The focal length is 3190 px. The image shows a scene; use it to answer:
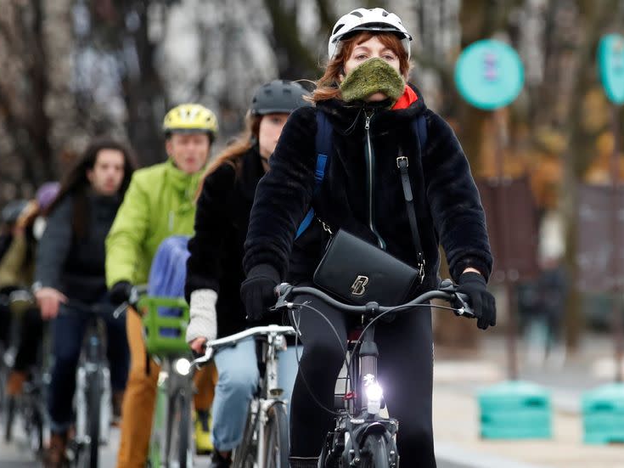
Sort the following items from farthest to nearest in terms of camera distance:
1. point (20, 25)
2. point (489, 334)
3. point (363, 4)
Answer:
1. point (489, 334)
2. point (20, 25)
3. point (363, 4)

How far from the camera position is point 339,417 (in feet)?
31.6

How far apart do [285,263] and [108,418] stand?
685 cm

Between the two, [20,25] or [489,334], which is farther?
[489,334]

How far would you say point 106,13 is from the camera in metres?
44.8

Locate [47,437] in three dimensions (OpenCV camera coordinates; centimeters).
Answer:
(-170, 132, 2059)

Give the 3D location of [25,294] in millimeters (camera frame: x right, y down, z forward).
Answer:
(-2065, 435, 23017)

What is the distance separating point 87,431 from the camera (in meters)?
16.0

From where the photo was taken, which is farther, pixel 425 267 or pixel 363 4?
pixel 363 4

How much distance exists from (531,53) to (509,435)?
38108 mm

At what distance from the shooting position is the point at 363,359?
30.1ft

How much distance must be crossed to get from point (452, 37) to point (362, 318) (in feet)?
150

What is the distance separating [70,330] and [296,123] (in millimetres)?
7420

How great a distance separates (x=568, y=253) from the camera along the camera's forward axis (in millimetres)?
49904

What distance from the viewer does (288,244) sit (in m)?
9.57

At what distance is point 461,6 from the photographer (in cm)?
4112

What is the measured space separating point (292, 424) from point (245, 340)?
2.09 metres

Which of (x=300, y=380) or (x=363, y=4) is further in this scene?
(x=363, y=4)

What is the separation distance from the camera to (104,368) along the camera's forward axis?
16.5 m

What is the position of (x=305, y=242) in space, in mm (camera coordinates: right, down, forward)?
(-21, 26, 9906)

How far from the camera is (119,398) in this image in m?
17.3

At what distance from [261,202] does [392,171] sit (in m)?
0.41

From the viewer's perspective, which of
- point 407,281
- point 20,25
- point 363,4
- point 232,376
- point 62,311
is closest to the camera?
point 407,281
